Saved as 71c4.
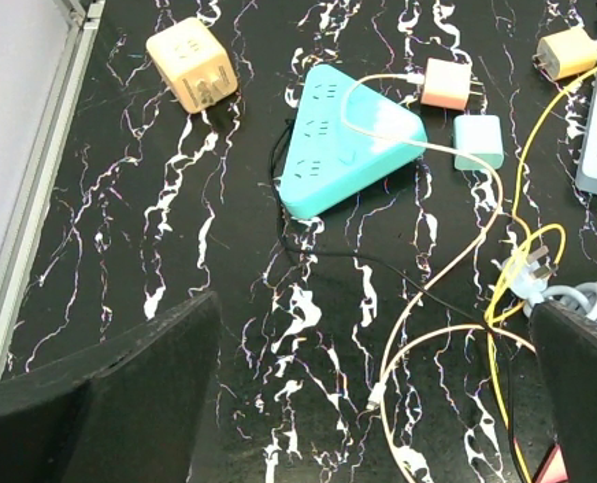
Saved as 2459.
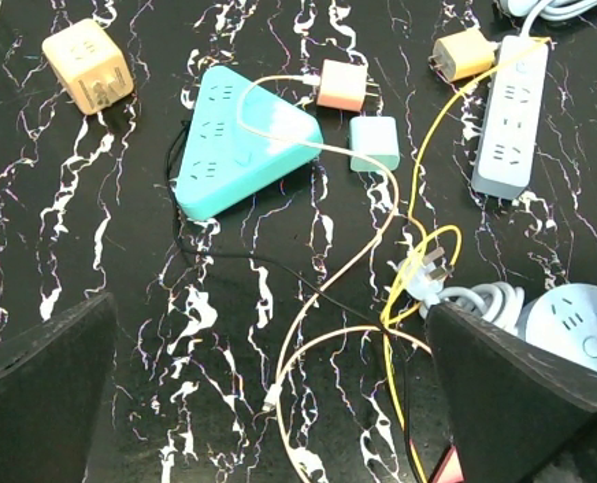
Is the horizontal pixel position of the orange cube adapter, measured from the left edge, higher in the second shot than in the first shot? No.
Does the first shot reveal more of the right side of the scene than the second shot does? No.
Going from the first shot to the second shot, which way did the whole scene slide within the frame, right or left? Left.
